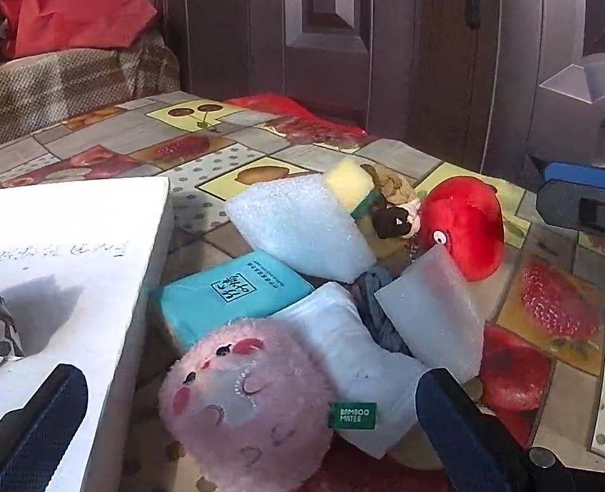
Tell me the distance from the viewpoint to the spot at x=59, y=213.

approximately 27.8 cm

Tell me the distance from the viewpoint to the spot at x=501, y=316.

approximately 23.2 cm

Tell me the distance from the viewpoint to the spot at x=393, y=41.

approximately 65.2 cm

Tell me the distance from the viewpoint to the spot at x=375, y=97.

approximately 73.1 cm

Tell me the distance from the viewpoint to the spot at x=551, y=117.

approximately 53.0 cm

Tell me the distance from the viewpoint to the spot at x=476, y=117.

approximately 50.5 cm

